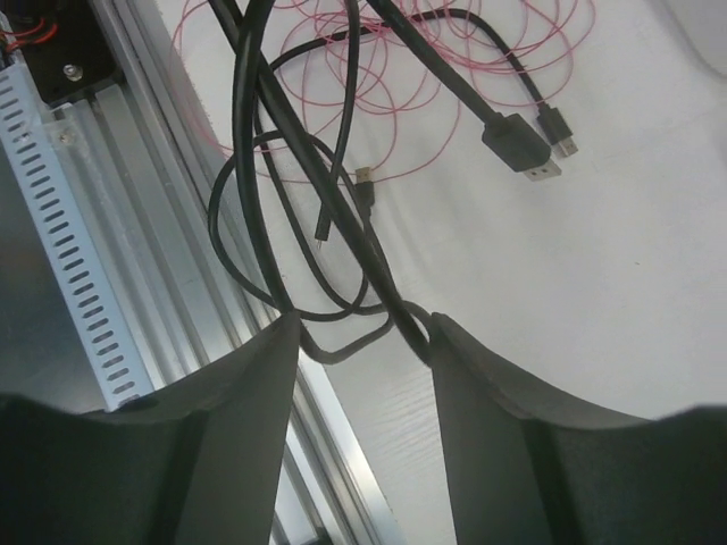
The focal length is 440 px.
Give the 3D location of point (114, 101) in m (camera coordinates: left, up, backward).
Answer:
(0.214, 0.151, -0.375)

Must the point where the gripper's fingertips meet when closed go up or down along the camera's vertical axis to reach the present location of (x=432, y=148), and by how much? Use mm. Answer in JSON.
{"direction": "up", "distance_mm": 124}

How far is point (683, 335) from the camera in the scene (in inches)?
13.39

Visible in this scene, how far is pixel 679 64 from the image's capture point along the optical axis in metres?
0.365

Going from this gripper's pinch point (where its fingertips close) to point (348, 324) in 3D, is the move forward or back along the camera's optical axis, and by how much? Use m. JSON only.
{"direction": "forward", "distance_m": 0.200}

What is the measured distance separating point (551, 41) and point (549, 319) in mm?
234

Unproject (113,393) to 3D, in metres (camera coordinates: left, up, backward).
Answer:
(0.198, -0.091, -0.346)

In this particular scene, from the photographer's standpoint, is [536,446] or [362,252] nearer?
[536,446]

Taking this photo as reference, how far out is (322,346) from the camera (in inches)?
13.76

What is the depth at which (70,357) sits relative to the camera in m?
0.352

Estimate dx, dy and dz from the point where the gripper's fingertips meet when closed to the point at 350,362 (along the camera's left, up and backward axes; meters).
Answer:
(0.010, -0.048, -0.197)

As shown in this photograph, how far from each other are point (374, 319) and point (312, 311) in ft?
0.161

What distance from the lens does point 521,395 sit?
0.082 m

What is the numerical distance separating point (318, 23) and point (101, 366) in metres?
0.337

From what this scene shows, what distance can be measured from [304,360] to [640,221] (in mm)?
289

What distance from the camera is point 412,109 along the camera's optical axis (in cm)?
36.7

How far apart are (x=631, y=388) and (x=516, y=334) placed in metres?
0.096

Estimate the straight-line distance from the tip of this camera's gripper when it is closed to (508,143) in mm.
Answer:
123

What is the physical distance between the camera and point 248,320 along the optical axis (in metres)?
0.351

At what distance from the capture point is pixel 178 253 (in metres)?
0.358

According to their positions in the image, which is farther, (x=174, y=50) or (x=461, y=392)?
(x=174, y=50)

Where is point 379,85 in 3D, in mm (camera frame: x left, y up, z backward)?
(-13, 161, -370)

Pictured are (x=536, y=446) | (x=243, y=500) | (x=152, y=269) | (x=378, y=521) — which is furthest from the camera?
(x=152, y=269)

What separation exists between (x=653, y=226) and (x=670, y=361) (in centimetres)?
10.6

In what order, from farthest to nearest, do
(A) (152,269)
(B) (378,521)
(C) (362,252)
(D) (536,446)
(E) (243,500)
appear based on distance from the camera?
(A) (152,269) > (B) (378,521) > (C) (362,252) > (E) (243,500) > (D) (536,446)

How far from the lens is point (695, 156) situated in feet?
1.167

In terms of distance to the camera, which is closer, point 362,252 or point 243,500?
point 243,500
